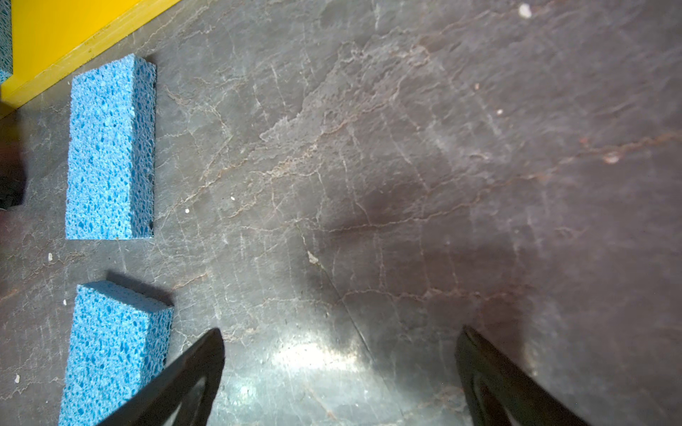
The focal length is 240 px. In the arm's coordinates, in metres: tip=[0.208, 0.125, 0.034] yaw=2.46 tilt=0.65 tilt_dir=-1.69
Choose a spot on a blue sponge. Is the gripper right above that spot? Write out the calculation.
Blue sponge: at (110, 192)
Going straight down, the gripper lands at: (353, 320)
Error right in the picture ≈ -0.167 m
Error up in the picture ≈ 0.066 m
Picture right, in the arm's axes = (cos(yaw), sin(yaw)) = (cos(2.46), sin(2.46)) = (-0.777, 0.630)
Picture up, in the arm's axes = (-sin(yaw), cos(yaw)) = (-0.630, -0.777)
Move = error right · picture right + error up · picture up = -0.167 · (-0.777, 0.630) + 0.066 · (-0.630, -0.777) = (0.088, -0.156) m
Goal = tip + move = (0.208, 0.125) + (0.088, -0.156) = (0.296, -0.031) m
Length of the move = √(0.088² + (-0.156)²) = 0.179 m
Lined up (within 0.02 m)? 0.179 ≥ 0.02, so no
